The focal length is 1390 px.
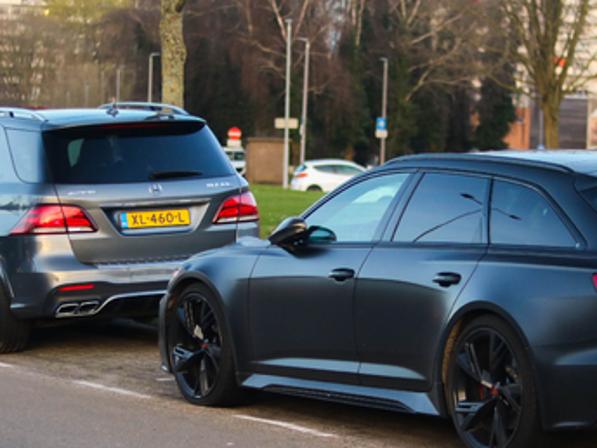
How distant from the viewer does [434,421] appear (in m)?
7.96

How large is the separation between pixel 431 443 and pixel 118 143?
166 inches

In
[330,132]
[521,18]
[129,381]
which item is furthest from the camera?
[330,132]

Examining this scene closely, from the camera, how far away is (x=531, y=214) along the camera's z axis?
654cm

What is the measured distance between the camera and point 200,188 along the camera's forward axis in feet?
34.5

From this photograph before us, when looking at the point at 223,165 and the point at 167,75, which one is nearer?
the point at 223,165

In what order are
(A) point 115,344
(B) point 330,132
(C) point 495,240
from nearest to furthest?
(C) point 495,240 < (A) point 115,344 < (B) point 330,132

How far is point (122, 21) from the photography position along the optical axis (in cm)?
7095

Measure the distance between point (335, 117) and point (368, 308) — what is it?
205ft

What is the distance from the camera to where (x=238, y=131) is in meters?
68.4

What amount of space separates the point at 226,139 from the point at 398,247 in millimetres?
64135

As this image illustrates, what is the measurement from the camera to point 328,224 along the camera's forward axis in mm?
7738

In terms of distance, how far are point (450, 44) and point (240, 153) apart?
487 inches

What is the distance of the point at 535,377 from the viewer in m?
6.16

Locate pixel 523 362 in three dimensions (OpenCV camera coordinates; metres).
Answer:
(1.01, 0.62, 6.22)

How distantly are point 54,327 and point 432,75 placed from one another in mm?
59483

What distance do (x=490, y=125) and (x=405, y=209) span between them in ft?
230

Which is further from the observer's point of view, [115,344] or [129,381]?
[115,344]

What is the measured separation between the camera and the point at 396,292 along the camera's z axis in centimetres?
698

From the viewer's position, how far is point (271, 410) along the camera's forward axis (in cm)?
825

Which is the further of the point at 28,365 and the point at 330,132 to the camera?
the point at 330,132

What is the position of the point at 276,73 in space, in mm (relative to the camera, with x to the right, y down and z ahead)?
(-1027, -7134, 66117)

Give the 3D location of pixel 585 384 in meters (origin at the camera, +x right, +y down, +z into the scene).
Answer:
(1.25, 0.70, 6.00)
